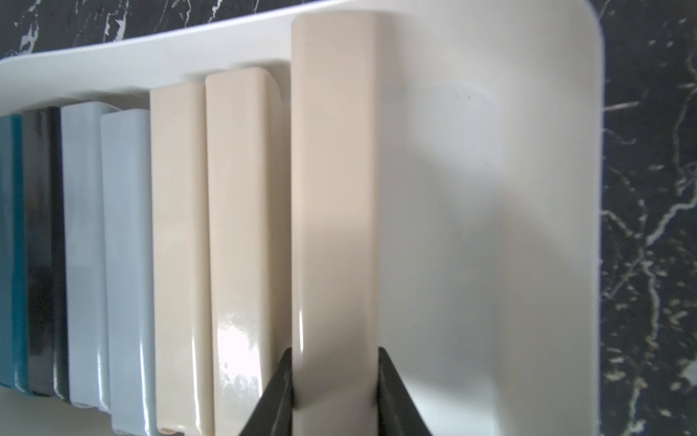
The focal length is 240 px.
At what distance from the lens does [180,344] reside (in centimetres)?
9.8

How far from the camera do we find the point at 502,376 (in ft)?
0.338

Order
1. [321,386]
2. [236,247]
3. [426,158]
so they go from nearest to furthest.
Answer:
1. [321,386]
2. [236,247]
3. [426,158]

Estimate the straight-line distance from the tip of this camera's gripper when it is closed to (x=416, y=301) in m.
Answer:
0.041

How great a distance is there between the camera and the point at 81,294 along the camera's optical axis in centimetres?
11.1

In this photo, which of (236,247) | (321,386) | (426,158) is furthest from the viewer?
(426,158)

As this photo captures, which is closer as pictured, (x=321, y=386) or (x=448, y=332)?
(x=321, y=386)

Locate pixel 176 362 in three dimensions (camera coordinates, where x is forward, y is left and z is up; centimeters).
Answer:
(9.8, 6.6, -5.4)

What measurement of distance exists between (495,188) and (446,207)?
0.071 ft

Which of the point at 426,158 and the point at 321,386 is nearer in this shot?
the point at 321,386

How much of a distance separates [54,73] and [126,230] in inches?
3.67

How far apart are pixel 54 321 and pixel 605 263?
24.3cm

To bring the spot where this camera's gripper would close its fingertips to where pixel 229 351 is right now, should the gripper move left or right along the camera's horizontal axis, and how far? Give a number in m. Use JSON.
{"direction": "left", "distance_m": 0.044}

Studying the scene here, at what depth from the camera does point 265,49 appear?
0.333ft

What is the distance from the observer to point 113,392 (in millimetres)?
107

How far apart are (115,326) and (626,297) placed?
0.690 ft

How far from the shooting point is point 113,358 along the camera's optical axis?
0.350 ft

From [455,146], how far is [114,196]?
0.497 feet

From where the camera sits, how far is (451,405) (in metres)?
0.107

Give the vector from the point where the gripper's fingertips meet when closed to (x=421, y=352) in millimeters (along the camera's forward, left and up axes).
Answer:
(15, -36, -5)

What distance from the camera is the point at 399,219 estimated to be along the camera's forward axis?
0.377ft

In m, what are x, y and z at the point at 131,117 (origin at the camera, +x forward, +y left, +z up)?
(0.103, 0.088, 0.040)

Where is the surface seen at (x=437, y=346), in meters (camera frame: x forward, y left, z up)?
(0.109, -0.043, -0.053)

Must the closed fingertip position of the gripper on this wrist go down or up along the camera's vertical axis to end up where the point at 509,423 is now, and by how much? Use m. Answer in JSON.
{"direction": "down", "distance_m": 0.028}

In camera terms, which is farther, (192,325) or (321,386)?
(192,325)

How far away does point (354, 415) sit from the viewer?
7.1 centimetres

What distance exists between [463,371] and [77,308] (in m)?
0.176
